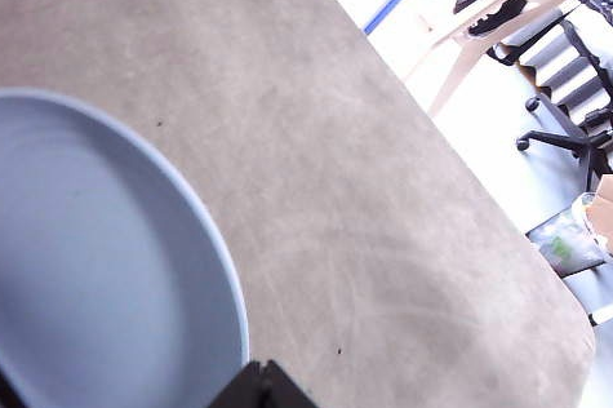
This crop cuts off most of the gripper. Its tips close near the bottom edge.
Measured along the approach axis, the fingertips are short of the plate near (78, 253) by 16.2 centimetres.
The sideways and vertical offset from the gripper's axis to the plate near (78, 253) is 8.9 centimetres left and 2.5 centimetres down.
